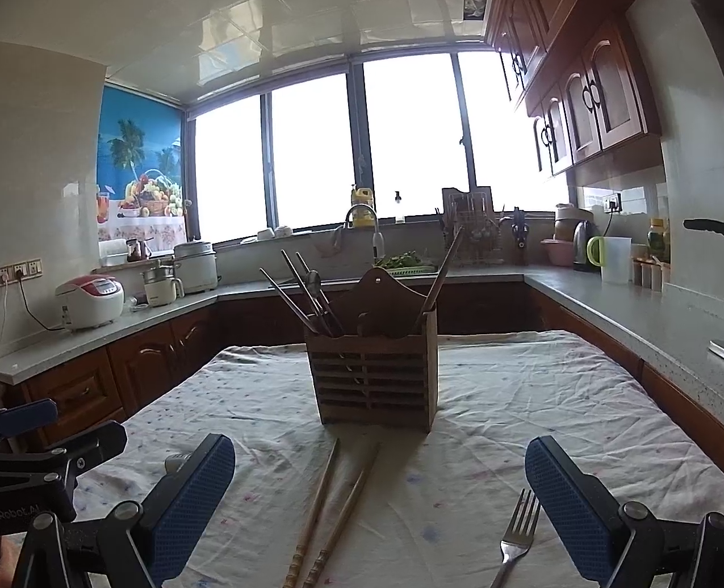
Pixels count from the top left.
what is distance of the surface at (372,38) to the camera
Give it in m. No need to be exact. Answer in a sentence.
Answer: I'd estimate 1.8 metres.
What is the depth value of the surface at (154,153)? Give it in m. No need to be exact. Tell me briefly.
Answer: Around 2.0 metres.
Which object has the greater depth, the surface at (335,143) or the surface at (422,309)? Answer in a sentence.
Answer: The surface at (335,143) lies farther out.
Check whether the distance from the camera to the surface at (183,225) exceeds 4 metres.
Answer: No.
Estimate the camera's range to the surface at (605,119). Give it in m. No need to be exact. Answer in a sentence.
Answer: That's 0.9 metres.
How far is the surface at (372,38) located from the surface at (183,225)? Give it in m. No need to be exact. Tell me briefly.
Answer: Estimated: 1.9 metres.
